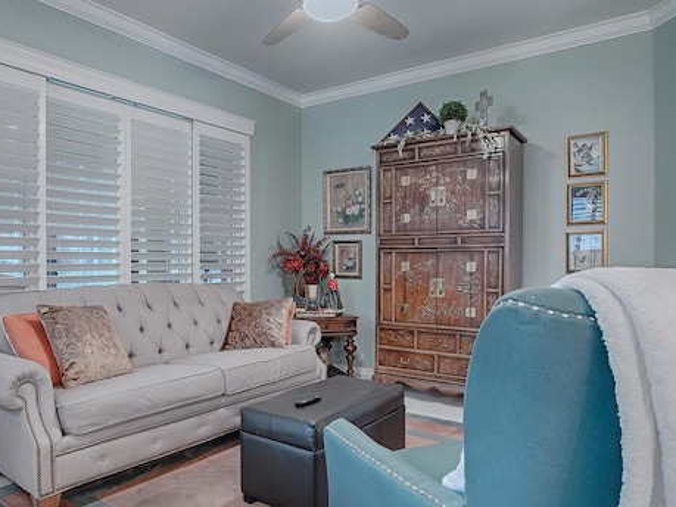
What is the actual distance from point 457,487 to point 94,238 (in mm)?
3048

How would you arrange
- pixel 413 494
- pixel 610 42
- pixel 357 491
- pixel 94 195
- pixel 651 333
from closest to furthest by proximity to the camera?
pixel 651 333
pixel 413 494
pixel 357 491
pixel 94 195
pixel 610 42

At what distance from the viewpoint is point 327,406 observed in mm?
2316

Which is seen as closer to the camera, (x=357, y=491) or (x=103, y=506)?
(x=357, y=491)

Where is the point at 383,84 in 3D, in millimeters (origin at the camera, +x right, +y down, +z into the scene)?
(414, -1587, 4893)

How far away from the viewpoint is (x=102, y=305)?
10.0 feet

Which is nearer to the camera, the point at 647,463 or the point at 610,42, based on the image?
the point at 647,463

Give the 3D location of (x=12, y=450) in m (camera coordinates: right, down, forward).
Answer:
(-1.48, 0.90, 2.15)

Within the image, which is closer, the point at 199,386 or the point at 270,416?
the point at 270,416

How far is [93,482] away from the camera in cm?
249

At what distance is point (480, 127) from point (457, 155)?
0.84 feet

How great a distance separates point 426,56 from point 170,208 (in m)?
2.51

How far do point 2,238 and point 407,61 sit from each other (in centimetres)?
346

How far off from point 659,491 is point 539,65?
160 inches

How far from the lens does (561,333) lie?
811mm

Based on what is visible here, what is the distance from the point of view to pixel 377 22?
9.59ft

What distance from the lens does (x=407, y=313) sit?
4.18m

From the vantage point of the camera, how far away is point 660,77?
384 centimetres

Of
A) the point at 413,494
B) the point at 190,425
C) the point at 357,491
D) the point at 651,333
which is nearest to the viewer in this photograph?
the point at 651,333

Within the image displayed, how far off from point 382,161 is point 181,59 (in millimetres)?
1848

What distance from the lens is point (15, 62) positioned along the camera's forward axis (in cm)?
292

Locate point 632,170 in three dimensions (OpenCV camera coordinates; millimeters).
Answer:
(2137, -603, 3945)

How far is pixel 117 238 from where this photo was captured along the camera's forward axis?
356 centimetres
